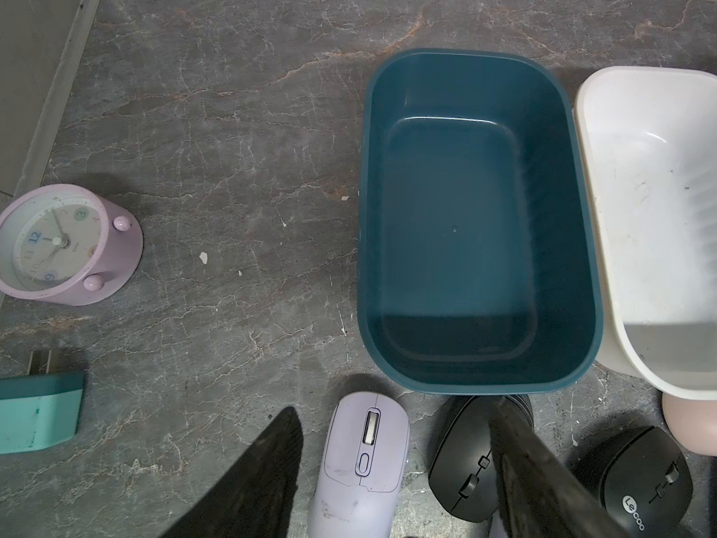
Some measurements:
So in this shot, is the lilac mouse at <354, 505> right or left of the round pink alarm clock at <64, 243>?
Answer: Right
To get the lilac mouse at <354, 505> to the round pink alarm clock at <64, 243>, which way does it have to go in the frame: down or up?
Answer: Up
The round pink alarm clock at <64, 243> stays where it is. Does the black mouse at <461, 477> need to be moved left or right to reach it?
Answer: Left
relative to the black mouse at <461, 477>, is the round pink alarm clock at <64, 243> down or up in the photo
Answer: Up
